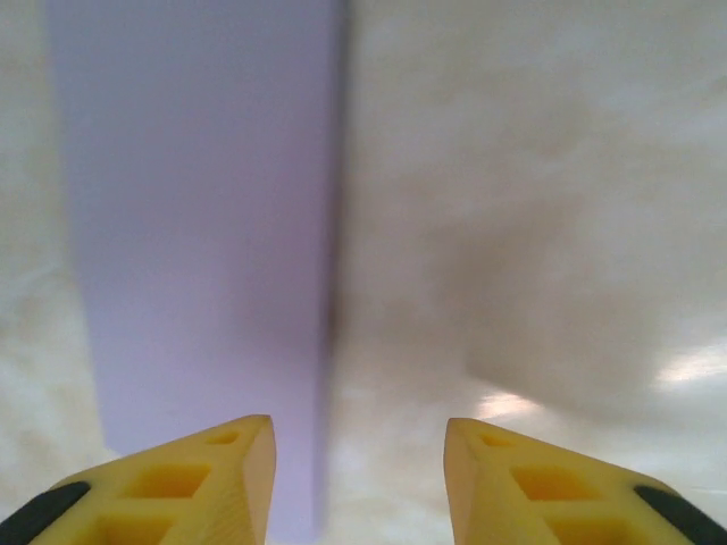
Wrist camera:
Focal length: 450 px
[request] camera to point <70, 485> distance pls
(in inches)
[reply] 2.5 in.
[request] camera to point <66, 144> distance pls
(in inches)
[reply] 5.5 in.
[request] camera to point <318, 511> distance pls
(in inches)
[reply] 5.5 in.
